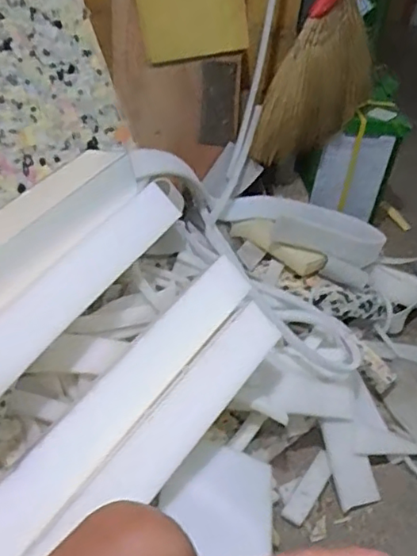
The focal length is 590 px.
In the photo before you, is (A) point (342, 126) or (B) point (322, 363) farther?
(A) point (342, 126)

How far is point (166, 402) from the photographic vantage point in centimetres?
72.5

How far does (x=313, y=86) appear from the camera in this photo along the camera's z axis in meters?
1.31

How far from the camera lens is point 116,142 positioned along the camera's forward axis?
1060 mm

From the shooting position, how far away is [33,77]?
0.96 meters

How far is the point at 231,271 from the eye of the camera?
2.935 ft

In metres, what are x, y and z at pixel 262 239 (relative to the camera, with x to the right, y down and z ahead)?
(0.115, -0.079, 1.261)

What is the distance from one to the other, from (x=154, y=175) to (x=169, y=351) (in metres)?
0.39

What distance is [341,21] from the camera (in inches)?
49.73

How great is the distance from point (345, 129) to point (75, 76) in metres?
0.70

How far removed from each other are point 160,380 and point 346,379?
0.40 m

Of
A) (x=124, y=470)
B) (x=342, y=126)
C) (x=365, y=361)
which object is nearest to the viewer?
(x=124, y=470)

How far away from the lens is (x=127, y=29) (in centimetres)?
117.0

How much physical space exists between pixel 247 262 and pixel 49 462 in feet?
2.26

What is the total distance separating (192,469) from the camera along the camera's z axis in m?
0.76

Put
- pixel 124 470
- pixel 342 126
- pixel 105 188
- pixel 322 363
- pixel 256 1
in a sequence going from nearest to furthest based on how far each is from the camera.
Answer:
1. pixel 124 470
2. pixel 105 188
3. pixel 322 363
4. pixel 256 1
5. pixel 342 126

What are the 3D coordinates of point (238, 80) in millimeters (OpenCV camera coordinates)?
(61, -397, 1233)

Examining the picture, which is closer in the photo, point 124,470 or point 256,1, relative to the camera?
point 124,470

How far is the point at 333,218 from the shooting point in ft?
4.33

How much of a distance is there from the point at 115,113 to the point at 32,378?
49.7cm

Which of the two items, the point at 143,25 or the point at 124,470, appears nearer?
the point at 124,470

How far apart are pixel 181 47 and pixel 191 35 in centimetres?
3.1

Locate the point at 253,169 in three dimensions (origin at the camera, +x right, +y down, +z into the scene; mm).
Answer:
(98, -232, 1296)
